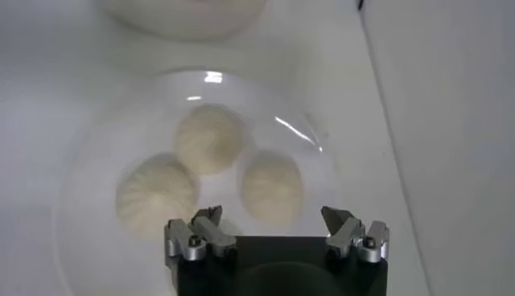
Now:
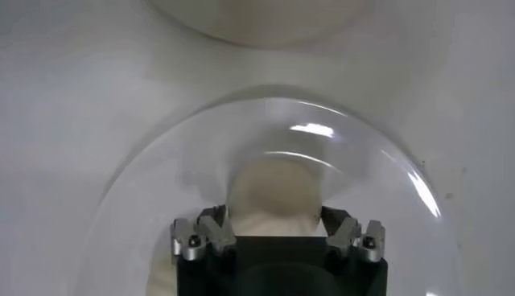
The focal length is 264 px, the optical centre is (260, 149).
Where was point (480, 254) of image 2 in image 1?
[355, 162]
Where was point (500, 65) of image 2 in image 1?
[359, 40]
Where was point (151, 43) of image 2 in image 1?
[100, 18]
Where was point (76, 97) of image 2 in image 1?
[34, 58]
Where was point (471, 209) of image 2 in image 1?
[347, 134]
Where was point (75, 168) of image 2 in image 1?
[39, 114]
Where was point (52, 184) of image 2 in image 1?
[18, 127]
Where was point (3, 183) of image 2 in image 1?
out of view
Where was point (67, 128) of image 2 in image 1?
[29, 82]
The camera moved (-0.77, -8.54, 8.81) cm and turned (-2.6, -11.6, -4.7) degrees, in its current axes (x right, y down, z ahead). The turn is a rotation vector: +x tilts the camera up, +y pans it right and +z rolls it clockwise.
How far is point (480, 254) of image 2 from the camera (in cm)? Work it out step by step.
In image 1: (355, 162)
Lens distortion: small
Without the rotation = (355, 162) rotated by (2.6, 11.6, 4.7) degrees = (420, 162)
Disparity in y = 162 - 254 = -92 px
Pixels from centre = 162 - 149 = 13 px
Depth = (focal length × move down - pixels from centre × move ahead) / disparity = (264 × (-8.54) - 13 × 8.81) / (-92) = (-2254.56 - 114.53) / (-92) = -2369.09 / (-92) = 25.8 cm
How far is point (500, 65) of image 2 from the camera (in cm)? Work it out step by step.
In image 1: (359, 40)
Lens distortion: small
Without the rotation = (359, 40) rotated by (2.6, 11.6, 4.7) degrees = (440, 25)
Disparity in x = 440 - 500 = -60 px
Pixels from centre = 440 - 260 = 180 px
Depth = (focal length × move right - pixels from centre × move ahead) / disparity = (264 × (-0.77) - 180 × 8.81) / (-60) = (-203.28 - 1585.8) / (-60) = -1789.08 / (-60) = 29.8 cm
